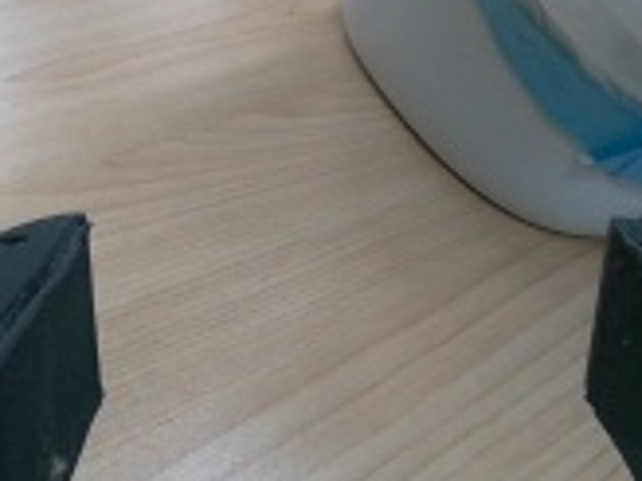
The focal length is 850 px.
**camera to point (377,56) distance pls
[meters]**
0.331

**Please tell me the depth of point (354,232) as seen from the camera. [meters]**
0.280

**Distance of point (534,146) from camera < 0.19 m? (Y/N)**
N.

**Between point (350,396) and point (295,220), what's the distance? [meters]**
0.069

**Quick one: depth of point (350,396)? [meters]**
0.233

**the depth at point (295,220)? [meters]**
0.279

